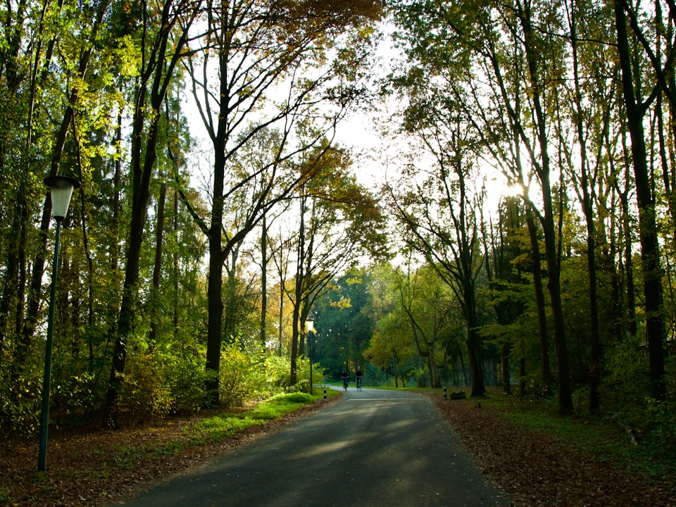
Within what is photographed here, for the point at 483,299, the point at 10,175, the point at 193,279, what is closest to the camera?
the point at 10,175

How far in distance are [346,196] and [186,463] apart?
12831 millimetres

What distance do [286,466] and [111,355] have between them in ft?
16.5

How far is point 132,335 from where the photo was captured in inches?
412

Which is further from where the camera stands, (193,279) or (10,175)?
(193,279)

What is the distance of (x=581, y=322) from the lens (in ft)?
60.2

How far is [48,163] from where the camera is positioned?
376 inches

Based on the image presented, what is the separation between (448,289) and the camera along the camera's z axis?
49525mm

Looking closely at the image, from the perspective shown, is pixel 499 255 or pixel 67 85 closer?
pixel 67 85

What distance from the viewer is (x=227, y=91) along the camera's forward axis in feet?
53.4

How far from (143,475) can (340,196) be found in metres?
13.4

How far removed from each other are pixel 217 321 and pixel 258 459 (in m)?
7.96

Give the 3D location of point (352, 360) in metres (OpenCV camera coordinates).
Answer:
(2.11, 15.97, 72.57)

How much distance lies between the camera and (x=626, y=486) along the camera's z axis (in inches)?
249

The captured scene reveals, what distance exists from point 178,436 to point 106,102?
7471 millimetres

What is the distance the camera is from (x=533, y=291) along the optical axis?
19.3 metres

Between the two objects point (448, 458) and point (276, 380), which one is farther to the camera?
point (276, 380)

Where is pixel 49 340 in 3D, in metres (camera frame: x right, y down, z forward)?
(-4.09, 1.23, 6.82)

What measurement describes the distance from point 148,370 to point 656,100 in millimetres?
15442

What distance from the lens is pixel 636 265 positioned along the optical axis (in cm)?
1605

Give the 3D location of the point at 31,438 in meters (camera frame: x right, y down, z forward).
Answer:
(-5.55, 3.34, 8.69)

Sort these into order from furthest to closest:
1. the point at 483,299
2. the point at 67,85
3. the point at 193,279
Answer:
1. the point at 483,299
2. the point at 193,279
3. the point at 67,85

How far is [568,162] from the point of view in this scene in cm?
1699
